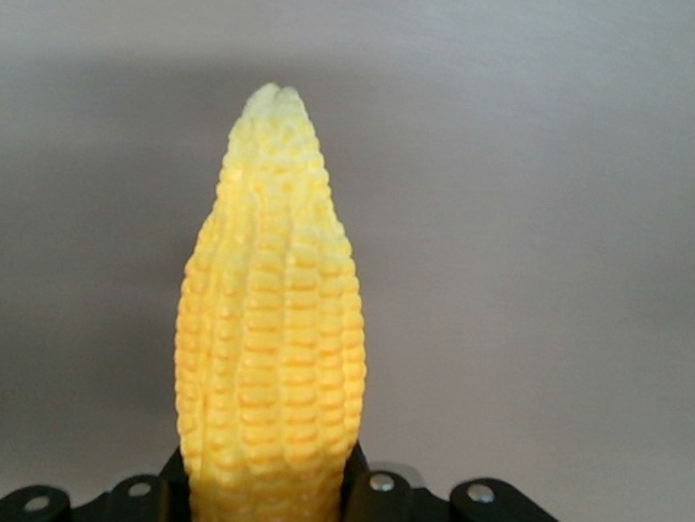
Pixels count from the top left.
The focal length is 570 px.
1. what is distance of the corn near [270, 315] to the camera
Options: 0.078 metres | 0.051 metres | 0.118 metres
0.118 metres
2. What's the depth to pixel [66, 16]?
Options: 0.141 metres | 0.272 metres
0.272 metres
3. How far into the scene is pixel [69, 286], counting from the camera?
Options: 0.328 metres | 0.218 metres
0.328 metres
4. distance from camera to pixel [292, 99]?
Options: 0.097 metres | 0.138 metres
0.138 metres
